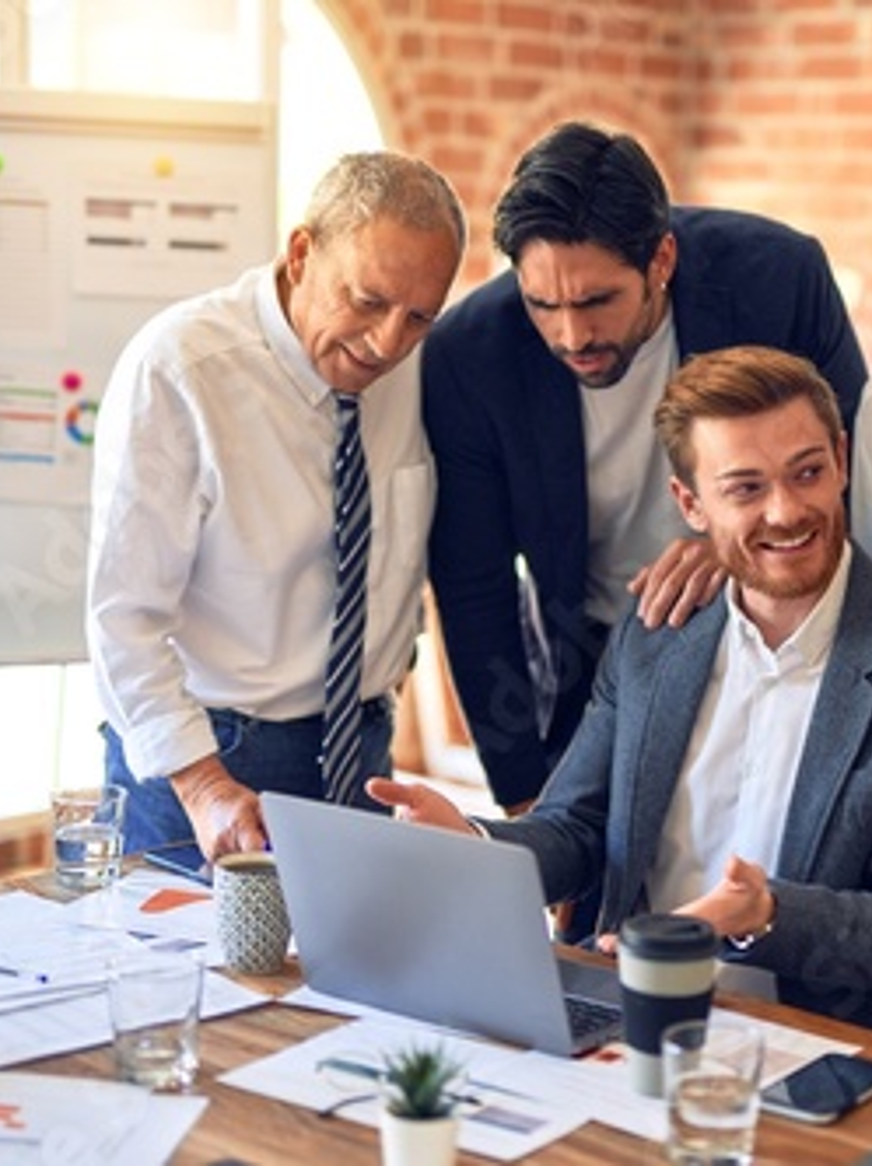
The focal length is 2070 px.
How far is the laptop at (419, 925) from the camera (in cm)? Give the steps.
Endpoints: (264, 797), (617, 1036)
True size ≈ 37.0 cm
Size in the image = sqrt((617 - 264)^2 + (1036 - 797)^2) = 426 px
Depth = focal length * true size / size in the image = 2070 * 37.0 / 426 = 179.8 cm
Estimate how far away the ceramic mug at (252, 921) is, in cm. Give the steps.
Endpoints: (249, 852), (258, 975)
True size ≈ 11.5 cm
Size in the image = sqrt((258 - 249)^2 + (975 - 852)^2) = 123 px
Depth = focal length * true size / size in the image = 2070 * 11.5 / 123 = 193.5 cm
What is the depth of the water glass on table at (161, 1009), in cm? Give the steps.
Endpoints: (156, 947), (156, 1091)
True size ≈ 11.7 cm
Size in the image = 1091 - 947 = 144 px
Depth = focal length * true size / size in the image = 2070 * 11.7 / 144 = 168.2 cm
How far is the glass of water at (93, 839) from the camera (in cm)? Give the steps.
Endpoints: (88, 788), (88, 892)
True size ≈ 10.8 cm
Size in the image = 892 - 788 = 104 px
Depth = focal length * true size / size in the image = 2070 * 10.8 / 104 = 215.0 cm
